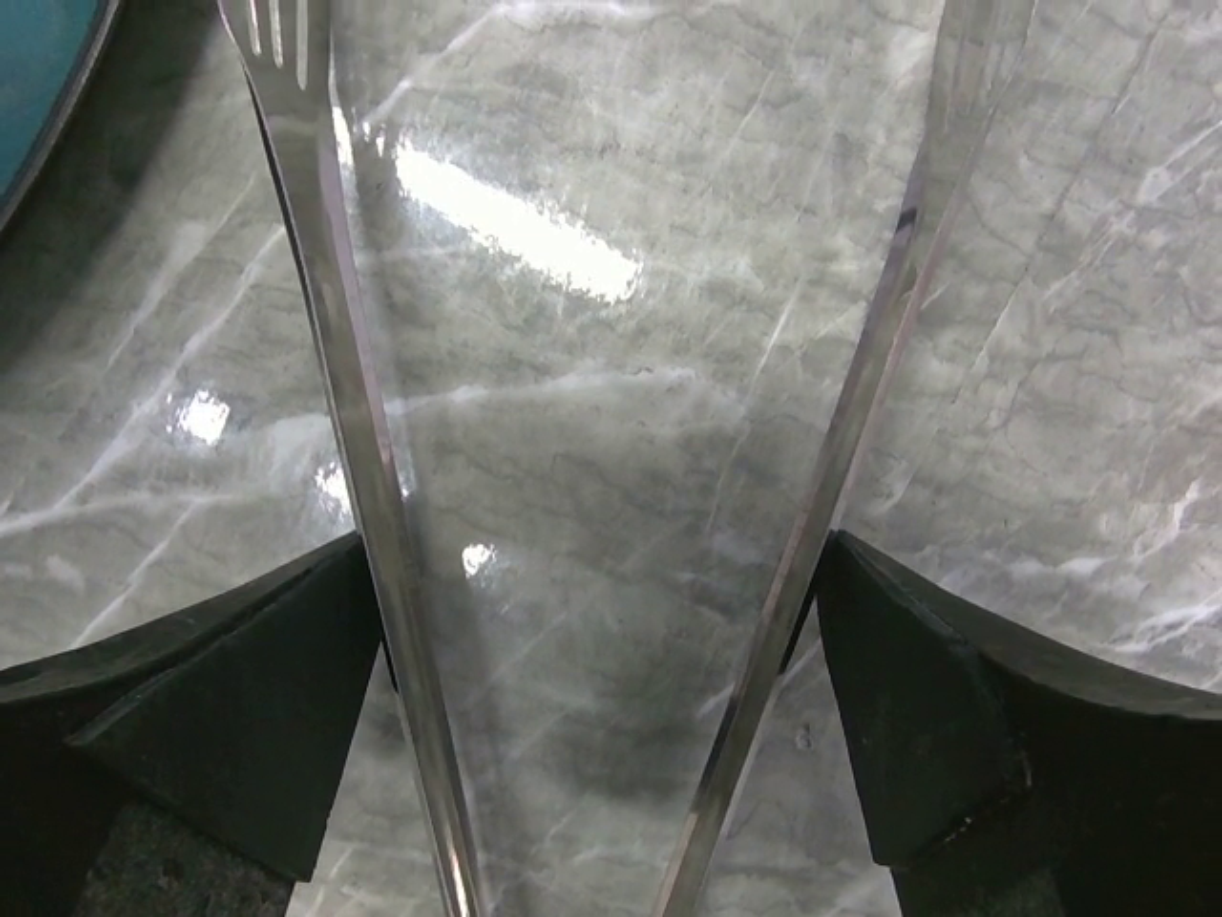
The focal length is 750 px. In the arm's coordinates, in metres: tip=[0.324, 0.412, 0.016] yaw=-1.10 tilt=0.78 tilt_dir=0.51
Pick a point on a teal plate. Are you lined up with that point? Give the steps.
Teal plate: at (52, 39)
Going straight down, the gripper lands at: (599, 545)
Error right in the image ≈ -0.089 m
Error up in the image ≈ 0.090 m
Image right, in the arm's axes = (cos(yaw), sin(yaw)) = (cos(-1.10), sin(-1.10)) = (0.454, -0.891)
Image up, in the arm's axes = (-sin(yaw), cos(yaw)) = (0.891, 0.454)
Move = error right × image right + error up × image up = -0.089 × (0.454, -0.891) + 0.090 × (0.891, 0.454) = (0.040, 0.120) m
Target = tip + move = (0.324, 0.412) + (0.040, 0.120) = (0.364, 0.532) m
Length of the move = √(0.040² + 0.120²) = 0.126 m
Lined up (within 0.02 m)? 0.126 ≥ 0.02, so no
